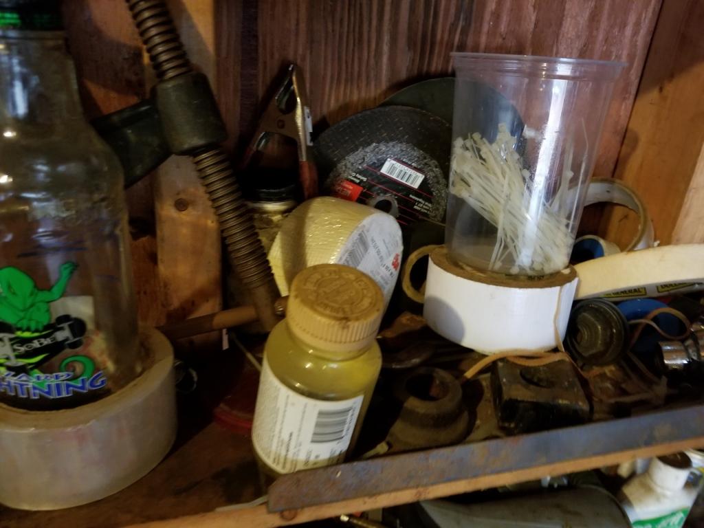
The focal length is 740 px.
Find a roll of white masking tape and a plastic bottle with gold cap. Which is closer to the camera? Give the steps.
Roll of white masking tape: pixel (496, 306), depth ≈ 46.2 cm
Plastic bottle with gold cap: pixel (318, 370), depth ≈ 37.4 cm
Compare the depths: 37.4 < 46.2
Answer: plastic bottle with gold cap
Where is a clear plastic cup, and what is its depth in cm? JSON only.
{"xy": [523, 158], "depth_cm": 49.7}
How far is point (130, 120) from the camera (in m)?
0.40
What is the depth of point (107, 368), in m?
0.39
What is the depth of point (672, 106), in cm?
54.2
